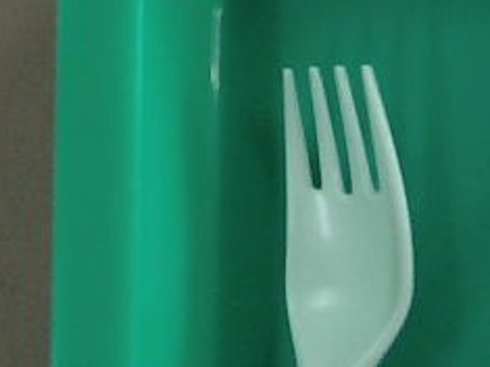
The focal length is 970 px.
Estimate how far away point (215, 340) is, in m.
0.181
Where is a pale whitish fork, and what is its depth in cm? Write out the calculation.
Location: (347, 224)
Opposite edges: (288, 312), (407, 311)
Span in pixels = √((407 - 288)² + (312 - 311)²) = 119 px
Physical span ≈ 2.1 cm
Distance = focal length · physical span / span in pixels = 970 · 2.1 / 119 = 17.1 cm
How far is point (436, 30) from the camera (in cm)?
18.4
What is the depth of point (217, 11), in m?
0.181
